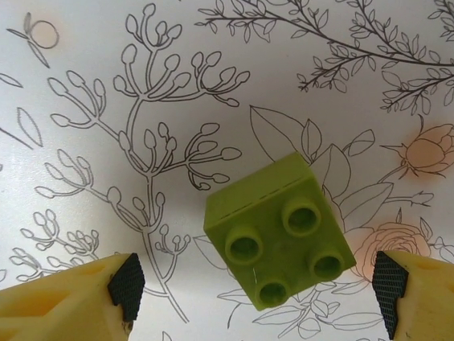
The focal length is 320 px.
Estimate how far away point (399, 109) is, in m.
0.095
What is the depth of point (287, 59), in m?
0.088
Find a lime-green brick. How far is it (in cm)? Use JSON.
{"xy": [271, 226], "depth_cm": 8.0}
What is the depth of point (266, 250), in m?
0.081
